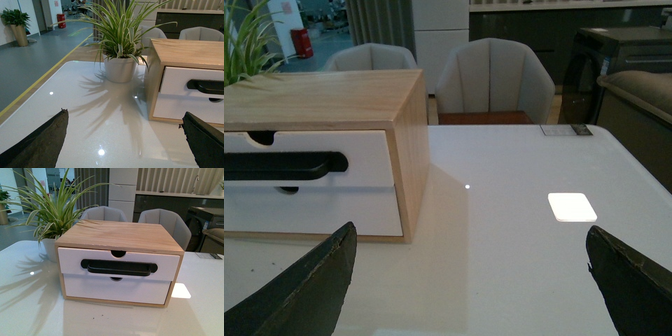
(1) Taking the spot at 642,282 as the closer one, how much farther is the cabinet at 329,99?
A: 51.2 cm B: 33.9 cm
Solution: B
(2) Taking the spot at 251,195 as the closer one, how much farther is the spot at 288,88?
A: 8.1 cm B: 4.8 cm C: 22.9 cm D: 13.6 cm
Solution: A
(3) Taking the spot at 370,125 as the closer one, how much farther is the spot at 587,184?
A: 12.8 cm B: 26.8 cm C: 56.2 cm
Solution: B
